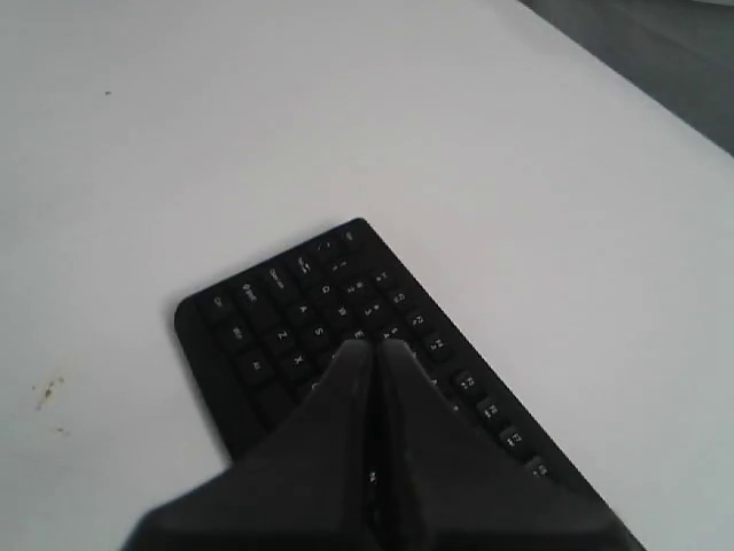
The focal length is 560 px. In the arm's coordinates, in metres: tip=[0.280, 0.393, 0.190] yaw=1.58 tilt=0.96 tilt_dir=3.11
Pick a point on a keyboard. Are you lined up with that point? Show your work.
Keyboard: pixel (299, 309)
Going straight down, the gripper lands at: (335, 544)
Offset right in the image ≈ -0.028 m
Offset up in the image ≈ 0.123 m
Image right, in the arm's axes = (cos(yaw), sin(yaw)) = (cos(1.58), sin(1.58)) = (-0.009, 1.000)
Image up, in the arm's axes = (-sin(yaw), cos(yaw)) = (-1.000, -0.009)
Move = offset right × image right + offset up × image up = -0.028 × (-0.009, 1.000) + 0.123 × (-1.000, -0.009) = (-0.123, -0.029) m
New position = tip + move = (0.280, 0.393) + (-0.123, -0.029) = (0.157, 0.364) m
Length of the move = √((-0.123)² + (-0.029)²) = 0.126 m
Lined up (within 0.02 m)? 0.126 ≥ 0.02, so no
